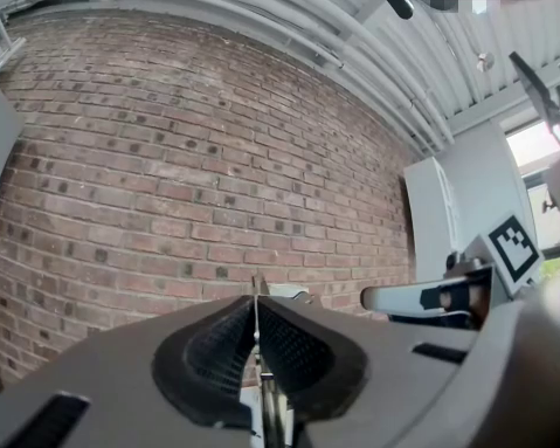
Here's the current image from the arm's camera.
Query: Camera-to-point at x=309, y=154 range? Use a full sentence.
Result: The distance from the camera to the point at x=309, y=154 is 80.0cm.
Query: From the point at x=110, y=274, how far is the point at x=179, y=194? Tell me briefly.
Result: Straight-line distance, the point at x=110, y=274 to the point at x=179, y=194: 31.4cm.
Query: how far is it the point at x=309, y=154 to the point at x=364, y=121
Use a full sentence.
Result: A string stretched from the point at x=309, y=154 to the point at x=364, y=121 would measure 81.6cm.
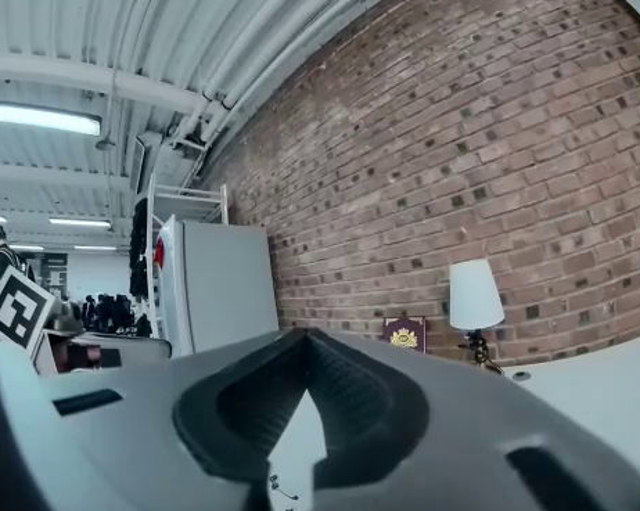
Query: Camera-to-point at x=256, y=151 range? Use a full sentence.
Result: The distance from the camera to the point at x=256, y=151 is 140.3cm.
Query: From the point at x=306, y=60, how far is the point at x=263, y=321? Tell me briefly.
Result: Straight-line distance, the point at x=306, y=60 to the point at x=263, y=321: 166.7cm.
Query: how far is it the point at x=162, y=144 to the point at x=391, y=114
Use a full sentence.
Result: A string stretched from the point at x=162, y=144 to the point at x=391, y=114 would measure 214.9cm.
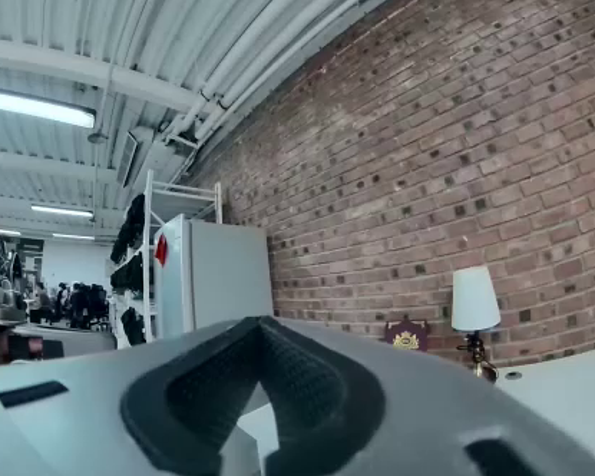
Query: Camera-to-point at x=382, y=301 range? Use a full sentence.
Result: The distance from the camera to the point at x=382, y=301 is 92.1cm.
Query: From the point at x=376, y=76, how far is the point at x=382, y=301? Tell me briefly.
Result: Straight-line distance, the point at x=376, y=76 to the point at x=382, y=301: 106.4cm.
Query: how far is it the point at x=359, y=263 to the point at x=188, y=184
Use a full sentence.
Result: A string stretched from the point at x=359, y=263 to the point at x=188, y=184 would measure 228.7cm.
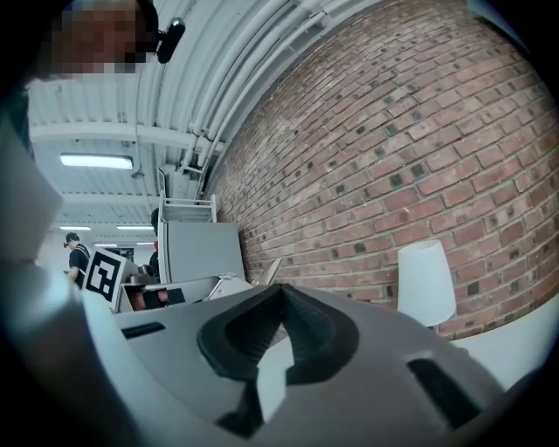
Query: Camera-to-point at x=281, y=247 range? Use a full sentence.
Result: The distance from the camera to the point at x=281, y=247 is 73.0cm.
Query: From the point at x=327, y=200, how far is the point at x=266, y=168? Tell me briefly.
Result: Straight-line distance, the point at x=327, y=200 to the point at x=266, y=168: 49.6cm.
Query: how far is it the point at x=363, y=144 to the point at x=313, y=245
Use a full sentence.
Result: A string stretched from the point at x=363, y=144 to the point at x=313, y=245 would measure 46.7cm.
